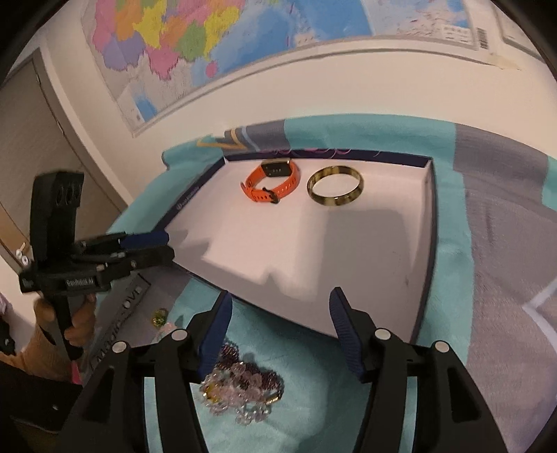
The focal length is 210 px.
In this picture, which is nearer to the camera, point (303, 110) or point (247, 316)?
point (247, 316)

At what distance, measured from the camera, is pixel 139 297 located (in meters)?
0.221

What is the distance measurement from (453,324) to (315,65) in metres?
0.325

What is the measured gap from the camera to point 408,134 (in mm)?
211

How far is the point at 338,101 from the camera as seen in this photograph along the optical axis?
9.75 inches

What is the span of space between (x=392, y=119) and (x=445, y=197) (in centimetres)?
12.9

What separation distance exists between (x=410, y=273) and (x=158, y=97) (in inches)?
23.89

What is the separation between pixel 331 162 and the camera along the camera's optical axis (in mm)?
233

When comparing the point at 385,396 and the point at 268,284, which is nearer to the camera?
the point at 385,396

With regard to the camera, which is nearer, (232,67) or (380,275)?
(380,275)

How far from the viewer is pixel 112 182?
1.052 m

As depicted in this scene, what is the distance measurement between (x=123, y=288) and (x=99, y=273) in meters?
0.168

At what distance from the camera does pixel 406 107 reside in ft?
0.657

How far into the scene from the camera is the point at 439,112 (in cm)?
17.6

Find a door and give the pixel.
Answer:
(35, 157)

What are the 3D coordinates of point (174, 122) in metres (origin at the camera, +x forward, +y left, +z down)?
(0.433, 0.265, -0.300)

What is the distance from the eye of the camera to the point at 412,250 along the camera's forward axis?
147mm

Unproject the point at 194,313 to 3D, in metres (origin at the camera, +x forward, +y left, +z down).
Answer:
(0.181, 0.080, 0.068)
